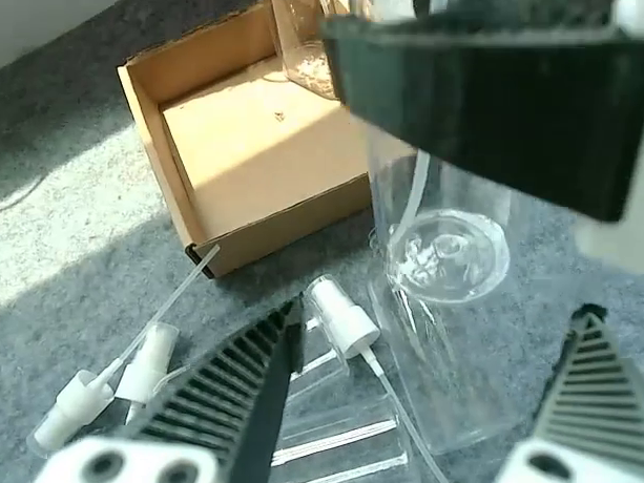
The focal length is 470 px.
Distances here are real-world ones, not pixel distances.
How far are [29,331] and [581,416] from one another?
29.1 centimetres

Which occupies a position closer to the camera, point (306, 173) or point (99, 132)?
point (306, 173)

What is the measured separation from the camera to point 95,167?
0.325m

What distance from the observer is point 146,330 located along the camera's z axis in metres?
0.251

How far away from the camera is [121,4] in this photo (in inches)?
15.55

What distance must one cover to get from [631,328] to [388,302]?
120mm

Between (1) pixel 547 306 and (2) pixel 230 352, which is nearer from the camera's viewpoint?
(2) pixel 230 352

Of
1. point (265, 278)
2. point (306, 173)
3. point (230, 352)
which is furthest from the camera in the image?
point (306, 173)

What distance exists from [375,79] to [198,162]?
24.7 cm

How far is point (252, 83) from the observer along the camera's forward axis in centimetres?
33.8

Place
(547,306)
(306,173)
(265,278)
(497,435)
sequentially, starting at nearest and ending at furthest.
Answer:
1. (497,435)
2. (547,306)
3. (265,278)
4. (306,173)

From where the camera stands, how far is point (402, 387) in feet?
0.782

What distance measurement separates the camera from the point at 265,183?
301 mm

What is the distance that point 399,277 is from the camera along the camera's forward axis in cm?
26.4

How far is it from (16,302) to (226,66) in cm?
20.7

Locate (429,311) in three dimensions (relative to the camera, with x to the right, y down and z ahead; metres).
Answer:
(0.057, 0.037, 0.254)

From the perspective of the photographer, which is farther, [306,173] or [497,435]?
[306,173]

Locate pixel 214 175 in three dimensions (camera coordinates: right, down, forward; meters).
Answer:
(-0.070, -0.043, 0.308)

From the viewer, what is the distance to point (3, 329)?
0.280m

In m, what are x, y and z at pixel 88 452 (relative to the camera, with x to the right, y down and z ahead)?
(-0.038, 0.034, 0.077)

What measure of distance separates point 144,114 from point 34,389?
16.9 cm

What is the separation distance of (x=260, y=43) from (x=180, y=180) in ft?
0.379

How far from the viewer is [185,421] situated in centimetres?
8.8
